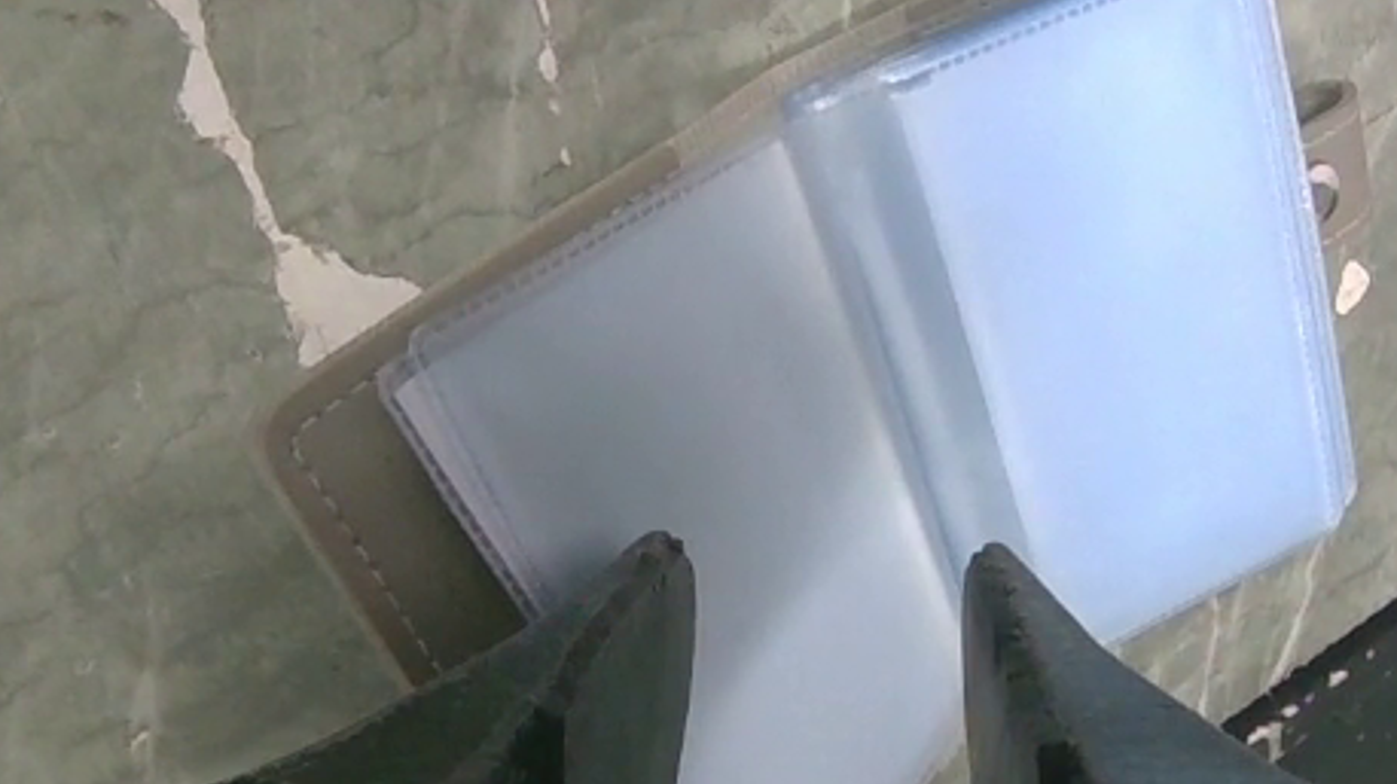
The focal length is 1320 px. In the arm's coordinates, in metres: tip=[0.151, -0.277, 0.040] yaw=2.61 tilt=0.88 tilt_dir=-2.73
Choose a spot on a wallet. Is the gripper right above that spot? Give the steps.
Wallet: at (922, 324)
Going straight down, the gripper lands at: (709, 504)
Gap right in the picture ≈ 0.030 m
Gap up in the picture ≈ 0.021 m
Picture right, in the arm's axes = (cos(yaw), sin(yaw)) = (cos(2.61), sin(2.61)) = (-0.862, 0.507)
Picture up, in the arm's axes = (-sin(yaw), cos(yaw)) = (-0.507, -0.862)
Move = gap right · picture right + gap up · picture up = 0.030 · (-0.862, 0.507) + 0.021 · (-0.507, -0.862) = (-0.037, -0.003) m
Goal = tip + move = (0.151, -0.277) + (-0.037, -0.003) = (0.114, -0.280) m
Length of the move = √((-0.037)² + (-0.003)²) = 0.037 m
Lined up (within 0.02 m)? 0.037 ≥ 0.02, so no
